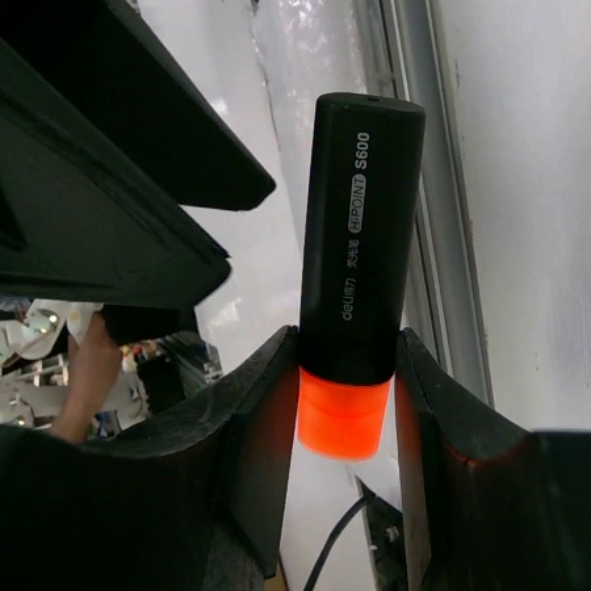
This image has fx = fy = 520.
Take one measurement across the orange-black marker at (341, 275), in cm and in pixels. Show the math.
Actual size ~ 2.5 cm
Opposite edges: (303, 271), (404, 282)
Size in the image = sqrt((404 - 303)**2 + (282 - 271)**2) = 102 px
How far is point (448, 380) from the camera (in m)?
0.102
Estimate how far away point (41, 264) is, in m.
0.092
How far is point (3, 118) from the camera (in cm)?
8.1
